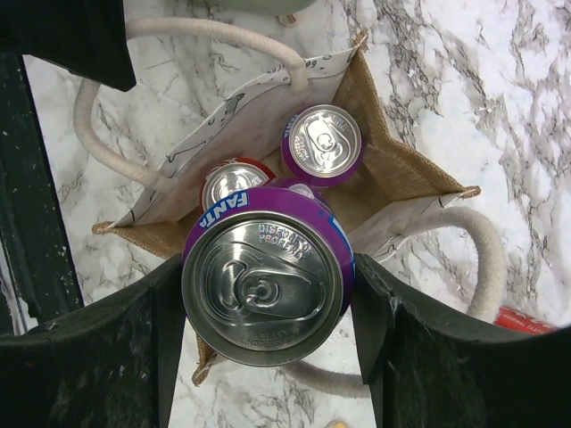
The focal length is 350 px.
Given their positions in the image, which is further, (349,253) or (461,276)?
(461,276)

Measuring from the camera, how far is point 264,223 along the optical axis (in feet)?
0.377

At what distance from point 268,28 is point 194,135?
8.33 inches

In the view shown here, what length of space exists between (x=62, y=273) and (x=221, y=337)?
328 mm

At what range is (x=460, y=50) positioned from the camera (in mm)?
376

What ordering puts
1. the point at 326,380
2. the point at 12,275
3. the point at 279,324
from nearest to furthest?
the point at 279,324, the point at 326,380, the point at 12,275

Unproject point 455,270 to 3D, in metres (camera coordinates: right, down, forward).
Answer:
(0.184, 0.060, 0.381)

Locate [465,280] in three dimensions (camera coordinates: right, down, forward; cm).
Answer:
(19.5, 7.1, 38.1)

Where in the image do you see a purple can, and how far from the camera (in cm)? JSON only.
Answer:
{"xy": [268, 281], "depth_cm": 11.6}

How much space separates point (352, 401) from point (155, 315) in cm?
34.9

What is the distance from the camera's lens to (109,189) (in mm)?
368

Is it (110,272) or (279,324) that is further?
(110,272)

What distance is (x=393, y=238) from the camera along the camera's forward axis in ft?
0.831

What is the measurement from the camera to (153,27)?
213 millimetres

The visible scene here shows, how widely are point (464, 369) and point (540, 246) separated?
0.412 m

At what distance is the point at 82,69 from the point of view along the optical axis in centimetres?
19.9

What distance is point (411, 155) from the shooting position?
8.71 inches

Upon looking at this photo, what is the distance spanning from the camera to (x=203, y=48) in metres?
0.368
